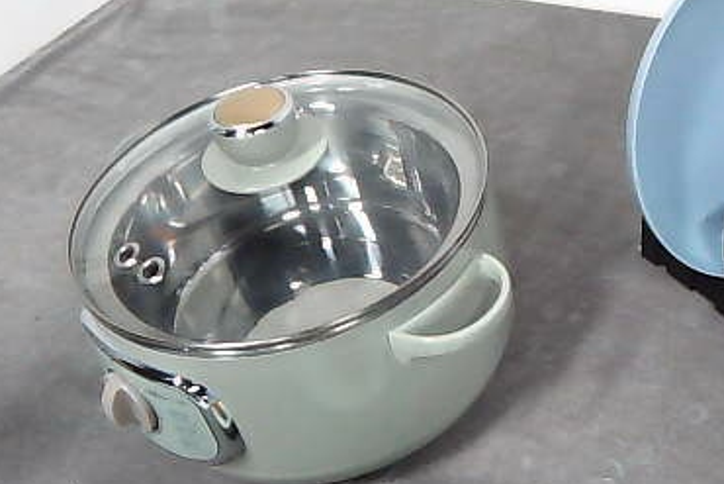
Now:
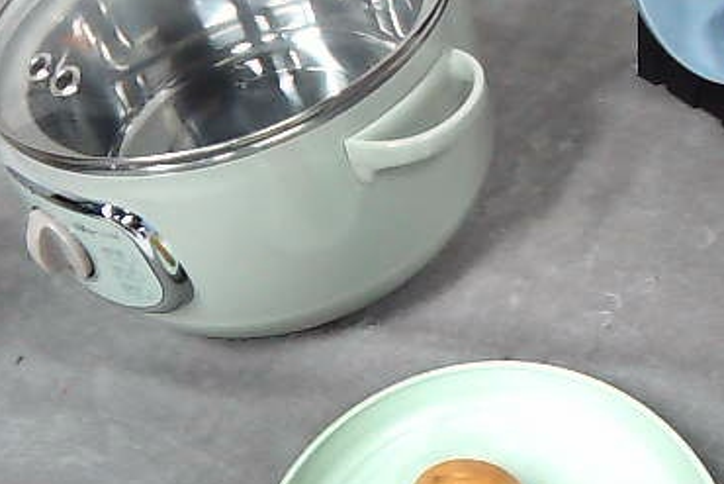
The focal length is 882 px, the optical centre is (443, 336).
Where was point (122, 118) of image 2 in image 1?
[181, 282]
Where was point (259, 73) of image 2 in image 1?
[304, 236]
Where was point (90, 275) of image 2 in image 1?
[154, 429]
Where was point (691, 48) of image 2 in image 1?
[688, 242]
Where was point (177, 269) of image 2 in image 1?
[229, 424]
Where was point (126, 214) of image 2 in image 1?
[193, 385]
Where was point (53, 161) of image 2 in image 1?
[135, 340]
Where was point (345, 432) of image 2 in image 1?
out of view
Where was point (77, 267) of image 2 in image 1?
[143, 422]
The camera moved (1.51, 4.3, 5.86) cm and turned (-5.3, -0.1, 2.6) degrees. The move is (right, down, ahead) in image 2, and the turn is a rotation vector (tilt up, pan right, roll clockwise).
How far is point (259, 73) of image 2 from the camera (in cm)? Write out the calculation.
Match in image 1: (304, 236)
Lens distortion: small
With the camera's turn undone = (304, 236) rotated by (5.3, 0.1, -2.6) degrees = (297, 159)
Parallax in y = 159 - 73 = 86 px
Pixels from centre = 159 - 336 = -177 px
Depth = (focal length * move down - pixels from centre * move ahead) / parallax = (882 * 4.3 - (-177) * 5.86) / 86 = (3792.6 - (-1037.22)) / 86 = 4829.82 / 86 = 56.2 cm
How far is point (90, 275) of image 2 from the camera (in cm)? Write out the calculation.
Match in image 1: (154, 429)
Lens distortion: small
With the camera's turn undone = (154, 429) rotated by (5.3, 0.1, -2.6) degrees = (160, 360)
Parallax in y = 360 - 275 = 85 px
Pixels from centre = 360 - 336 = 24 px
Depth = (focal length * move down - pixels from centre * move ahead) / parallax = (882 * 4.3 - 24 * 5.86) / 85 = (3792.6 - 140.64) / 85 = 3651.96 / 85 = 43.0 cm
